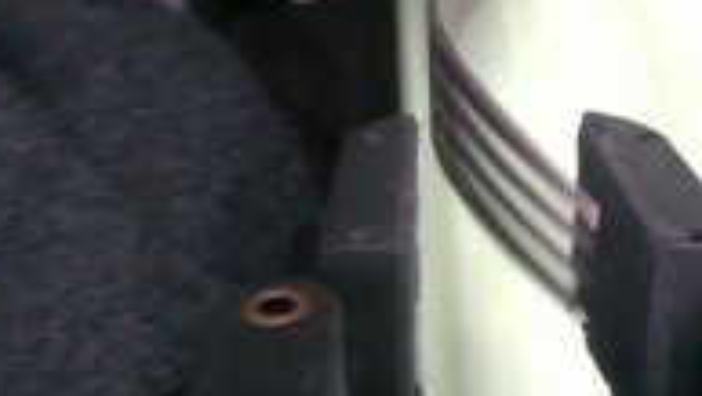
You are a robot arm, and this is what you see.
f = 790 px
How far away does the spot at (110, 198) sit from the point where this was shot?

20.8 centimeters

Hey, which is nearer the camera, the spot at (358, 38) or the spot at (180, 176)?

the spot at (180, 176)

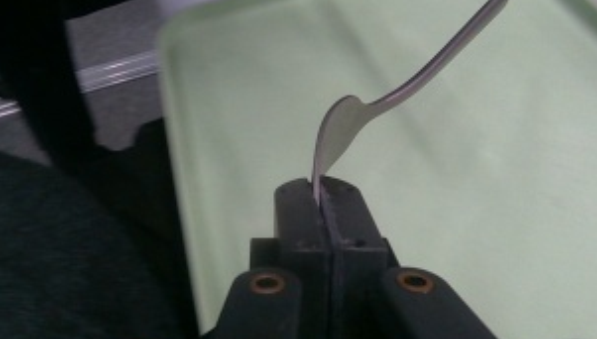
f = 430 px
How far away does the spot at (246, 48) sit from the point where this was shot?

29.2 centimeters

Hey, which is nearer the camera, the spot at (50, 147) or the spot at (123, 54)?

the spot at (50, 147)

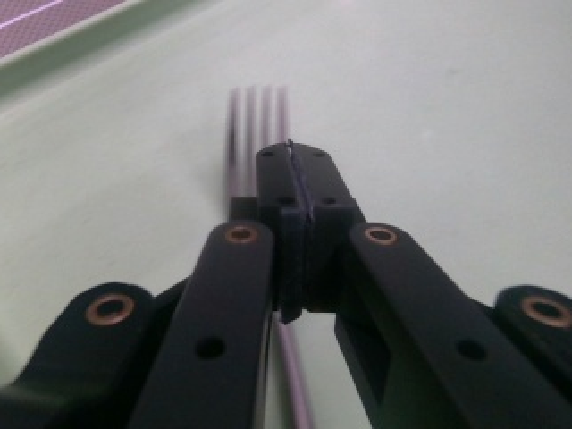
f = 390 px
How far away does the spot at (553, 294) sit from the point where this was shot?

6.9 centimeters

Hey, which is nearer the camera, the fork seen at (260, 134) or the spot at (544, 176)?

the fork seen at (260, 134)

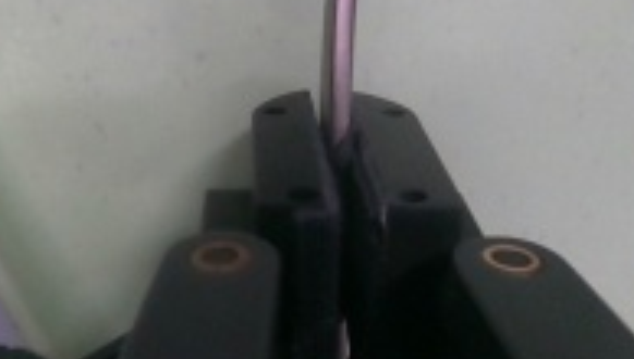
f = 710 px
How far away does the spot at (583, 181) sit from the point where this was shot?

12.3 centimeters

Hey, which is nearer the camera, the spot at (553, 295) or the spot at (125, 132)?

the spot at (553, 295)

